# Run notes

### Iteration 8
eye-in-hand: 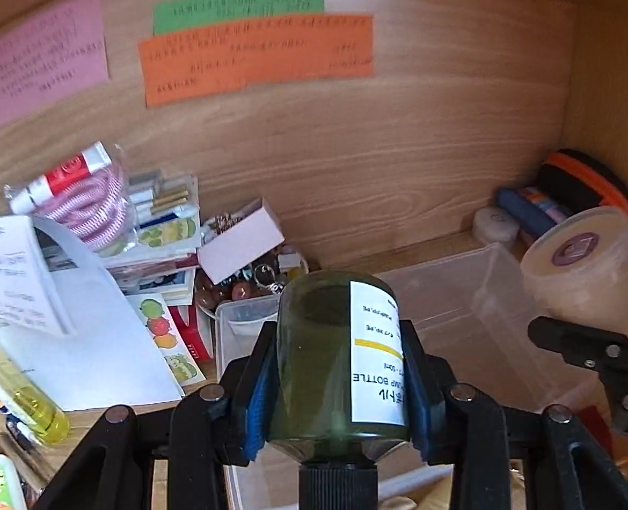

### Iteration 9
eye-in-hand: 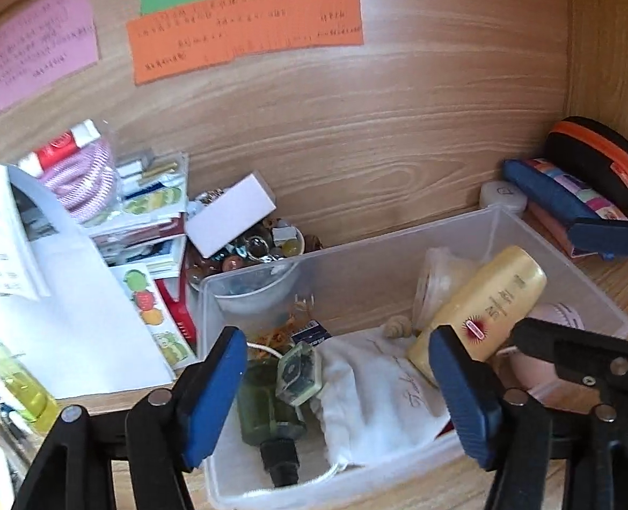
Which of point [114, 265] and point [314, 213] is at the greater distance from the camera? point [314, 213]
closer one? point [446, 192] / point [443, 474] point [443, 474]
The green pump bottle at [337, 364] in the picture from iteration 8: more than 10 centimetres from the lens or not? no
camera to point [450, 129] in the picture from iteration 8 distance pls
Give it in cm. approx. 32.8 centimetres
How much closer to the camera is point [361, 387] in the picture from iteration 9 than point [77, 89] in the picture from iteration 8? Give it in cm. 3.1 centimetres
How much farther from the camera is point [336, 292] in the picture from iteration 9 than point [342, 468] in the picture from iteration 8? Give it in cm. 19.7 centimetres
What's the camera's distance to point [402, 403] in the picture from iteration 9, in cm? approx. 16.2 centimetres
